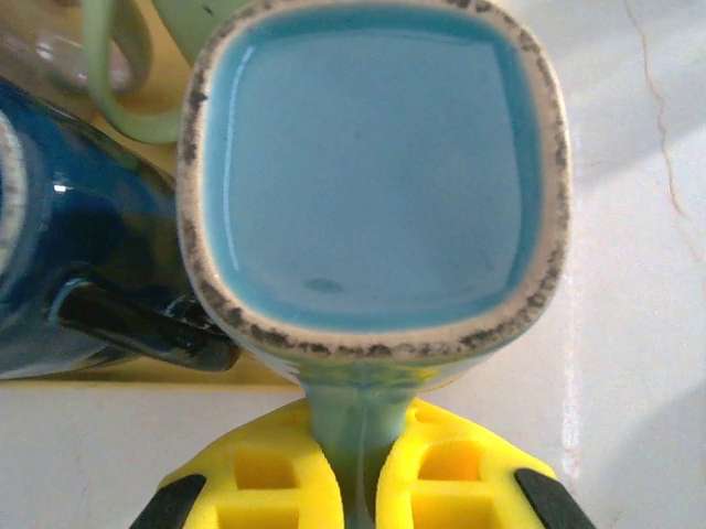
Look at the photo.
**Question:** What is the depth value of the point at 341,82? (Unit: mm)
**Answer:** 67 mm

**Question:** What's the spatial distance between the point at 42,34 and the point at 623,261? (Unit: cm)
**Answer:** 24.0 cm

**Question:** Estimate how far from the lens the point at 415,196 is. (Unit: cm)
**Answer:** 6.3 cm

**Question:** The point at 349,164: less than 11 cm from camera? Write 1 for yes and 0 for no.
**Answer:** 1

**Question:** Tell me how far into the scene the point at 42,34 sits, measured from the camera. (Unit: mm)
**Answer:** 159 mm

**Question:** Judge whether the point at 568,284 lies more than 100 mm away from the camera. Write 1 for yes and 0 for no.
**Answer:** 1

